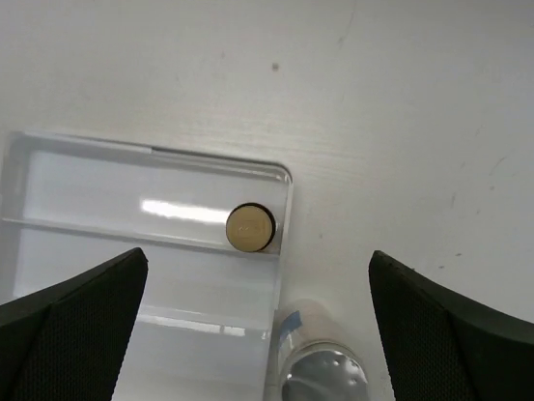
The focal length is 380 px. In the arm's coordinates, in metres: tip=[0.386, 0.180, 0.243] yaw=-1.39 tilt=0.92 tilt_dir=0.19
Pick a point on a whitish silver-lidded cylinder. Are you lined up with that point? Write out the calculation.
Whitish silver-lidded cylinder: at (323, 378)
Going straight down, the gripper lands at: (263, 249)
Offset right in the picture: about 0.037 m
Offset up in the picture: about -0.078 m
Picture right, in the arm's axes = (cos(yaw), sin(yaw)) = (cos(-1.39), sin(-1.39)) = (0.180, -0.984)
Picture up, in the arm's axes = (-sin(yaw), cos(yaw)) = (0.984, 0.180)
Move = offset right * picture right + offset up * picture up = 0.037 * (0.180, -0.984) + (-0.078) * (0.984, 0.180) = (-0.070, -0.050) m
Goal = tip + move = (0.386, 0.180) + (-0.070, -0.050) = (0.316, 0.130) m
Distance to move = sqrt((-0.070)^2 + (-0.050)^2) = 0.086 m
Lined up (within 0.02 m)? 0.086 >= 0.02, so no
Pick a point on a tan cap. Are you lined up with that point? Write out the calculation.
Tan cap: at (249, 226)
Going straight down, the gripper lands at: (263, 249)
Offset right in the picture: about -0.008 m
Offset up in the picture: about 0.014 m
Picture right, in the arm's axes = (cos(yaw), sin(yaw)) = (cos(-1.39), sin(-1.39)) = (0.180, -0.984)
Picture up, in the arm's axes = (-sin(yaw), cos(yaw)) = (0.984, 0.180)
Move = offset right * picture right + offset up * picture up = -0.008 * (0.180, -0.984) + 0.014 * (0.984, 0.180) = (0.012, 0.010) m
Goal = tip + move = (0.386, 0.180) + (0.012, 0.010) = (0.398, 0.190) m
Distance to move = sqrt(0.012^2 + 0.010^2) = 0.016 m
Lined up (within 0.02 m)? 0.016 < 0.02, so yes
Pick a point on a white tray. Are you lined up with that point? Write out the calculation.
White tray: at (82, 201)
Going straight down, the gripper lands at: (263, 249)
Offset right in the picture: about -0.183 m
Offset up in the picture: about 0.038 m
Picture right, in the arm's axes = (cos(yaw), sin(yaw)) = (cos(-1.39), sin(-1.39)) = (0.180, -0.984)
Picture up, in the arm's axes = (-sin(yaw), cos(yaw)) = (0.984, 0.180)
Move = offset right * picture right + offset up * picture up = -0.183 * (0.180, -0.984) + 0.038 * (0.984, 0.180) = (0.004, 0.187) m
Goal = tip + move = (0.386, 0.180) + (0.004, 0.187) = (0.390, 0.367) m
Distance to move = sqrt(0.004^2 + 0.187^2) = 0.187 m
Lined up (within 0.02 m)? 0.187 >= 0.02, so no
